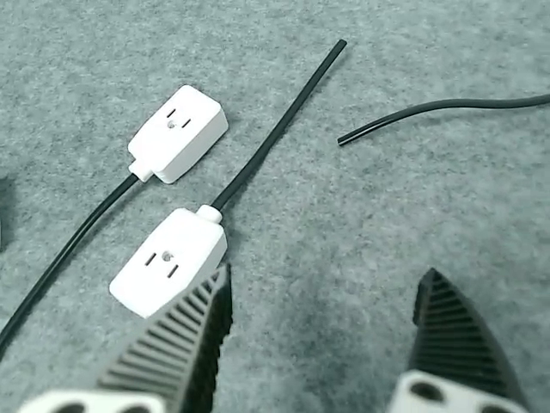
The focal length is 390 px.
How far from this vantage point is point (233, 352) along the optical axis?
16.3 cm

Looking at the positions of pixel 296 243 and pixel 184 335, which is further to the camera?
pixel 296 243

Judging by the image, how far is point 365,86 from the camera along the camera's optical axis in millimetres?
223

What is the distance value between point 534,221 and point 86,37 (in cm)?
29.7

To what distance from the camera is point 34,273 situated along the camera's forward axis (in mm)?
192

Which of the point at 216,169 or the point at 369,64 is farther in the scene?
the point at 369,64

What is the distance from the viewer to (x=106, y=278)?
0.610ft

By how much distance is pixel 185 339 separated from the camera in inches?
3.54

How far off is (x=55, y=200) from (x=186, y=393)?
0.567 ft

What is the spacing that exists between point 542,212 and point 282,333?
13.1 centimetres

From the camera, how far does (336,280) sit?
17.2cm

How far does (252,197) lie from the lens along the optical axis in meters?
0.197

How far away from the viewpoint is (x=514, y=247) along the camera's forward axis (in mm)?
171

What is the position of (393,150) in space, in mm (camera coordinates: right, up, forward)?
(62, 30, 200)

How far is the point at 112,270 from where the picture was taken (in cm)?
18.8

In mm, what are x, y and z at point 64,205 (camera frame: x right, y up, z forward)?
(-112, 1, 209)

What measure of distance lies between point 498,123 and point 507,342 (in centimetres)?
11.2

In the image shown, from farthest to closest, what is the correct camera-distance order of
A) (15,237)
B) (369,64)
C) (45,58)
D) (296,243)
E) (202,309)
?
(45,58) > (369,64) > (15,237) > (296,243) > (202,309)

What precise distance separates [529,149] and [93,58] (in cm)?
26.9

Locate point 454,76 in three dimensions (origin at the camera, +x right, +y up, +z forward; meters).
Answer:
(0.103, 0.075, 0.221)

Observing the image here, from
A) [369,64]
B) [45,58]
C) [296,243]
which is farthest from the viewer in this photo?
[45,58]

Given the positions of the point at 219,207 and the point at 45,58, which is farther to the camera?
the point at 45,58

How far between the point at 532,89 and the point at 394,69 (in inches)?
2.92
